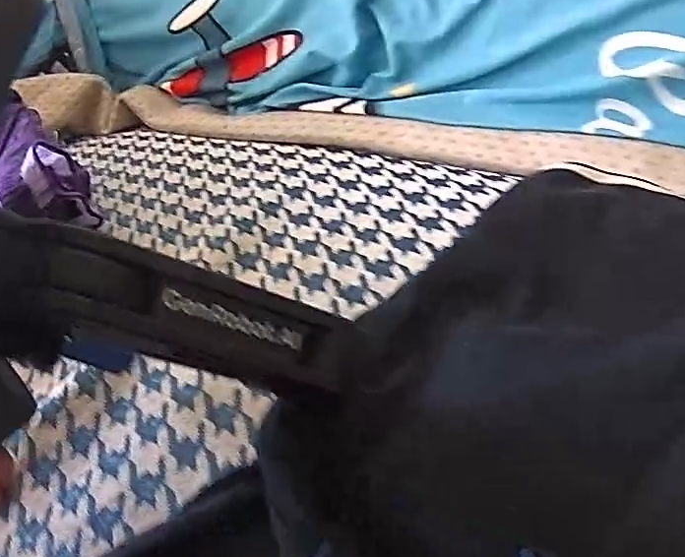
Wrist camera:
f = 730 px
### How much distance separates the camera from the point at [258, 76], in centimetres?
57.2 centimetres

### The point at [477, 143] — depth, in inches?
17.2 inches

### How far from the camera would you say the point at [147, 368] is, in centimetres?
33.0 centimetres

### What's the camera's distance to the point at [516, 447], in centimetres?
21.3 centimetres

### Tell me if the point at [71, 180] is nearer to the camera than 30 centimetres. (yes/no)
no

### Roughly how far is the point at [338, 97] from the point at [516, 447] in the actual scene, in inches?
14.1 inches

